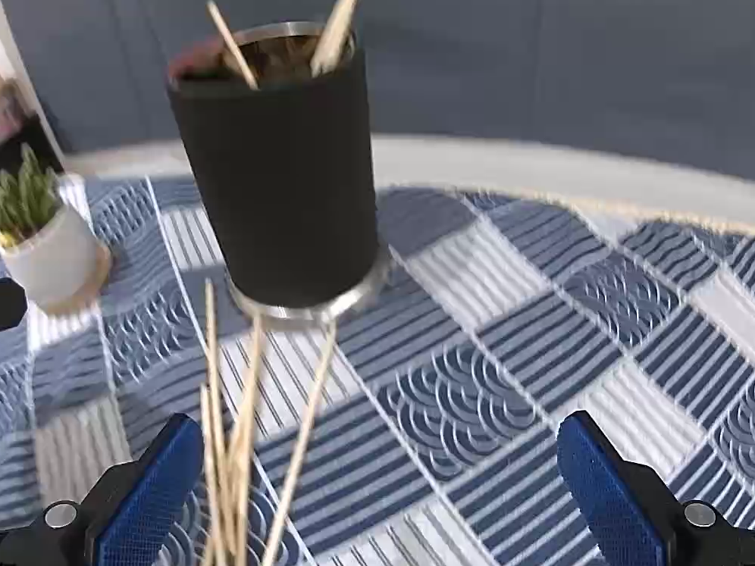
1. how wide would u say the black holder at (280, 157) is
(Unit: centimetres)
9.4 cm
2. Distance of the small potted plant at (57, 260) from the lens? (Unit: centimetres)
28.6 cm
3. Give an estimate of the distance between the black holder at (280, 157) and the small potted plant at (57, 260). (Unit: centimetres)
20.8 cm
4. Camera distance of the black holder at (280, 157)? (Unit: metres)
0.210 m
